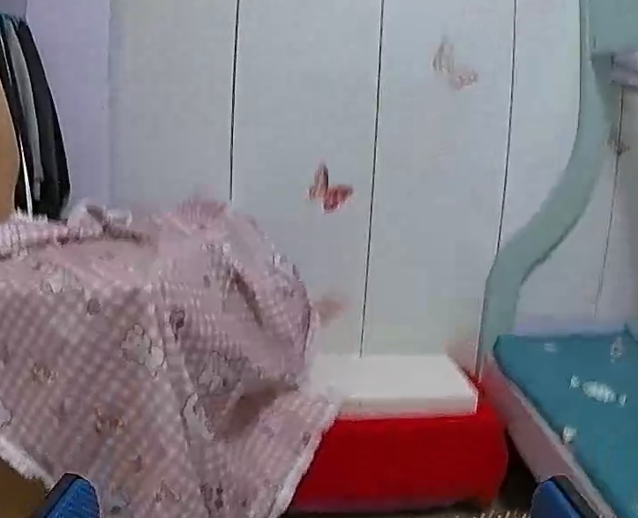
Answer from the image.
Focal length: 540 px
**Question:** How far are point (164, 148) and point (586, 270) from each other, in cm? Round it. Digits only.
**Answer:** 134

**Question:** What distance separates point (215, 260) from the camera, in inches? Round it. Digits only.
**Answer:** 43

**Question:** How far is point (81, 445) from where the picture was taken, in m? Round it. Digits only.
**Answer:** 0.80

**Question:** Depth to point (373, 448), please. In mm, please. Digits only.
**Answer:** 1314

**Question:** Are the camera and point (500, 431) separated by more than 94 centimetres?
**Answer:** Yes.

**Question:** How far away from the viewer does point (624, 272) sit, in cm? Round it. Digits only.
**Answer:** 162

